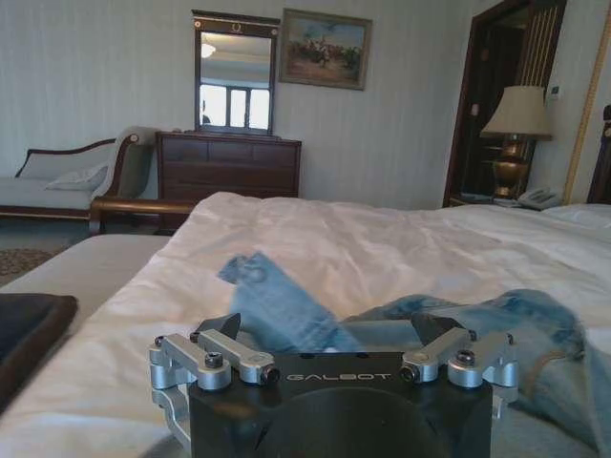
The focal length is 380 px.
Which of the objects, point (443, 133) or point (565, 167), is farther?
point (443, 133)

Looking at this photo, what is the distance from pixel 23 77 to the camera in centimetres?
316.8

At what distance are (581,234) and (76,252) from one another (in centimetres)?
168.8

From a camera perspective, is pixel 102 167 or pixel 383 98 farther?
pixel 383 98

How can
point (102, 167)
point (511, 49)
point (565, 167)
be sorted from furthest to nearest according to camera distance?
point (511, 49) > point (102, 167) > point (565, 167)

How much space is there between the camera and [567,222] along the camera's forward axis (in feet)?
4.374

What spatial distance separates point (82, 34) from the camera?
10.323 feet

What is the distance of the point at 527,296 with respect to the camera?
0.457 metres

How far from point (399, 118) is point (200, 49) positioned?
1.941 m

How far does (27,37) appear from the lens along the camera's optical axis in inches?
122.15

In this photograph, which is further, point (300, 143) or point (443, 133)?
point (443, 133)

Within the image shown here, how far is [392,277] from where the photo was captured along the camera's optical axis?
80.4cm

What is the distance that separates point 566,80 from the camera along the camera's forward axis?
2.390 meters

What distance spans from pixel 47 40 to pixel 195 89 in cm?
124.7

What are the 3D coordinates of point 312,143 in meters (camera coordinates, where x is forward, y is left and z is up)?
(3.624, -0.045, 0.863)

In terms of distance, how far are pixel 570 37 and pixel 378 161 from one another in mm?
1761

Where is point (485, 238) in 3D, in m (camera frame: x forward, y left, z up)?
(1.292, -0.610, -0.017)

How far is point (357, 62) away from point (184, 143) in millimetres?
1755

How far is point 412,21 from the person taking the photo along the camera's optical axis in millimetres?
3476

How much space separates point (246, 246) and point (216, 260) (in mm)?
166

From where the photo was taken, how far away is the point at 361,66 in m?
3.500

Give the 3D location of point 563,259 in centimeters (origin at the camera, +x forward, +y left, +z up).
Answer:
(100.2, -68.5, -6.9)

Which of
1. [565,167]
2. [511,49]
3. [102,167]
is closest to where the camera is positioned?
[565,167]
